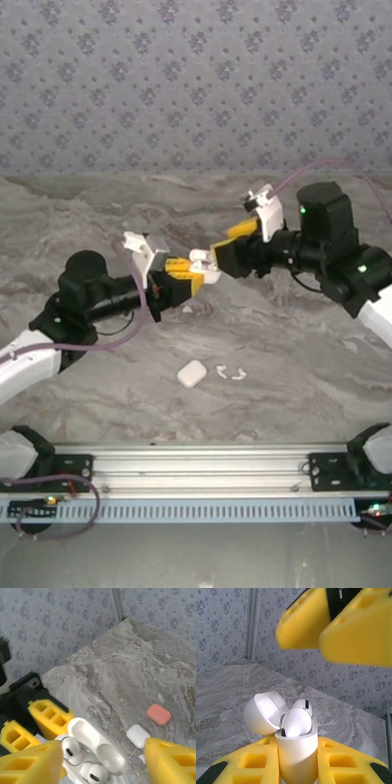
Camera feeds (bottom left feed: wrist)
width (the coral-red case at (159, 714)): 0.059 m
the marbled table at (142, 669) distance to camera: 0.553 m
